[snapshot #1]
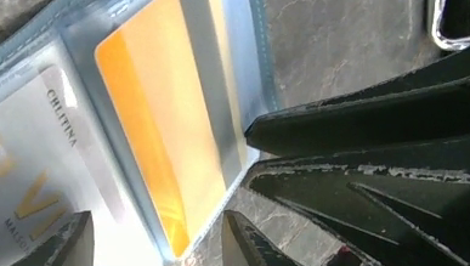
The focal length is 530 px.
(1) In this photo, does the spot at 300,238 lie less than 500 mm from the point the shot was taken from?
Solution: Yes.
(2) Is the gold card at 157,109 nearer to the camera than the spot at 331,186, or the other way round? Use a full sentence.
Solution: Looking at the spot at 331,186 and the gold card at 157,109, what sits nearer the lens is the gold card at 157,109.
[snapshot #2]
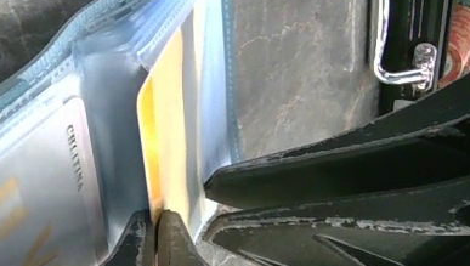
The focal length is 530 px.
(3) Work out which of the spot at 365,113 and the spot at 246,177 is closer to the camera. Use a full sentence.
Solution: In this photo, of the spot at 365,113 and the spot at 246,177, the one closer to the camera is the spot at 246,177.
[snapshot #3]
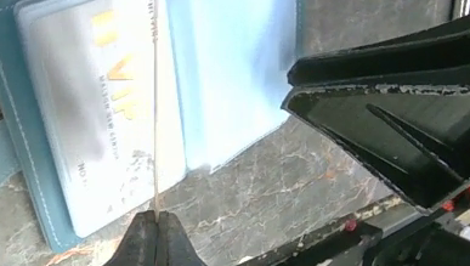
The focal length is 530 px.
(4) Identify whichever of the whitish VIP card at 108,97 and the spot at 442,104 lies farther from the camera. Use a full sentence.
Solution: Of the whitish VIP card at 108,97 and the spot at 442,104, the one sitting further away is the spot at 442,104.
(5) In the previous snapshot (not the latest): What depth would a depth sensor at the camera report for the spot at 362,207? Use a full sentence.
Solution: Looking through the camera, the spot at 362,207 is about 170 mm away.
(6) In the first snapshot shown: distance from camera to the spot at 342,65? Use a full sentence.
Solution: From the lens, the spot at 342,65 is about 281 mm away.
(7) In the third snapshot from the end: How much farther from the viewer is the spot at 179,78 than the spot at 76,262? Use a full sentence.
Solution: The distance from the camera to the spot at 179,78 minus the distance to the spot at 76,262 comes out to 49 mm.
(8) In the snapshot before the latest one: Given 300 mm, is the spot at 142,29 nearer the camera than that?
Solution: Yes.
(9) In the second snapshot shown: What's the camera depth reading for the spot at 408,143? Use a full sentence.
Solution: The distance from the camera to the spot at 408,143 is 187 mm.
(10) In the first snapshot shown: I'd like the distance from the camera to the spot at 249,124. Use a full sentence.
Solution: The z-distance from the camera to the spot at 249,124 is 207 mm.
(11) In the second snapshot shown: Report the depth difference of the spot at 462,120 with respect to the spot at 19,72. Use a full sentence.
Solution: Depth-wise, the spot at 462,120 exceeds the spot at 19,72 by 66 mm.
